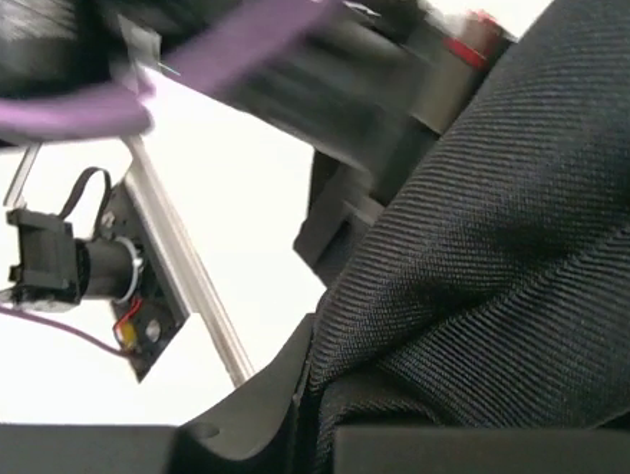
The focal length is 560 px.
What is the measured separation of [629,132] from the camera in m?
0.077

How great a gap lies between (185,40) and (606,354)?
0.643 ft

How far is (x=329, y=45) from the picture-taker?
0.235 metres

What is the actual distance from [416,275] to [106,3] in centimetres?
18.1

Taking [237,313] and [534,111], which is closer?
[534,111]

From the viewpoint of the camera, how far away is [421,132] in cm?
22.8

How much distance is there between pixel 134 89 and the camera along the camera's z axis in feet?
0.754

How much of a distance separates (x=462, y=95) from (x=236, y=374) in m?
0.334

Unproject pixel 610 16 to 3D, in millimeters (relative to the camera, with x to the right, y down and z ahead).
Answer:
(44, -33, 82)

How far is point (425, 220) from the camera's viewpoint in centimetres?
9.3

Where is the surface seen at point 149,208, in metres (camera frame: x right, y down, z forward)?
(-0.170, -0.028, 0.595)

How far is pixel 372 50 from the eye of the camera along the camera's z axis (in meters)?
0.236

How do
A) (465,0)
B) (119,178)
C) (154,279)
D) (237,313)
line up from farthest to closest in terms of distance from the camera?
1. (119,178)
2. (154,279)
3. (237,313)
4. (465,0)

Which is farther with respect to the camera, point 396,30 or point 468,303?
point 396,30

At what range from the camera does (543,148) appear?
83mm

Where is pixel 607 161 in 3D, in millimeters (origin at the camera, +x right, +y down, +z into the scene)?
(43, -11, 79)

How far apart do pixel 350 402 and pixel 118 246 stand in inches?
20.67

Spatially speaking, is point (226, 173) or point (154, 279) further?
point (154, 279)

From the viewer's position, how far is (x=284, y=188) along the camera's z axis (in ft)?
1.492

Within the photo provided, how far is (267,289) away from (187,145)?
183mm

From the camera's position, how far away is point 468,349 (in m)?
0.091

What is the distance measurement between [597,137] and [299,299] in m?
0.363

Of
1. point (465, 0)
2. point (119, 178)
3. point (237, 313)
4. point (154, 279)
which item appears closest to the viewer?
point (465, 0)
